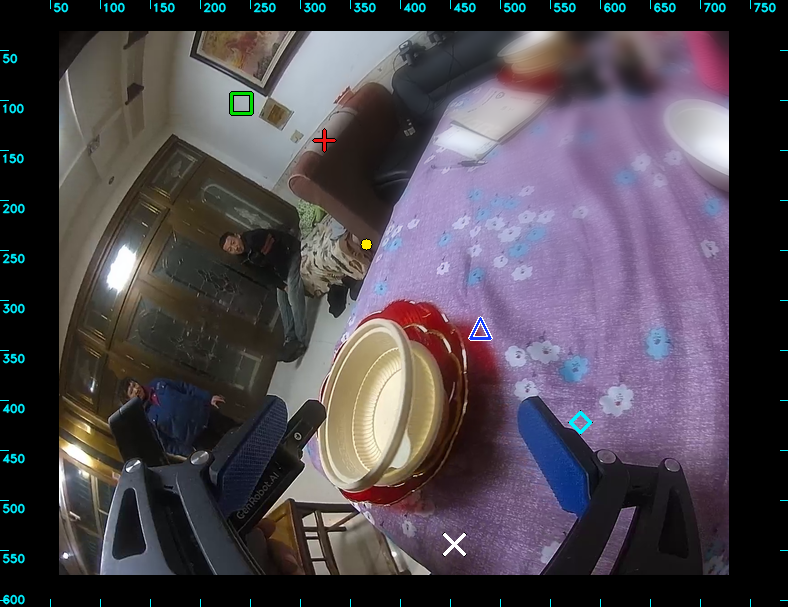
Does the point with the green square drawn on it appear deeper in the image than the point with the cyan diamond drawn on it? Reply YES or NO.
YES
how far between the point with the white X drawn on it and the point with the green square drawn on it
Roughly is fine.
3.0 m
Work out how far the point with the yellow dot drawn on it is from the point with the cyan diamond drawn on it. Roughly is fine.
1.6 m
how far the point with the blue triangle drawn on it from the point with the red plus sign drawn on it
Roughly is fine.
1.4 m
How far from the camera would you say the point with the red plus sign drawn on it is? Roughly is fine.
1.2 m
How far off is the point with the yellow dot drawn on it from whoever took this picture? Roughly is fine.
1.7 m
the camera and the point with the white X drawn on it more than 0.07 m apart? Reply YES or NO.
YES
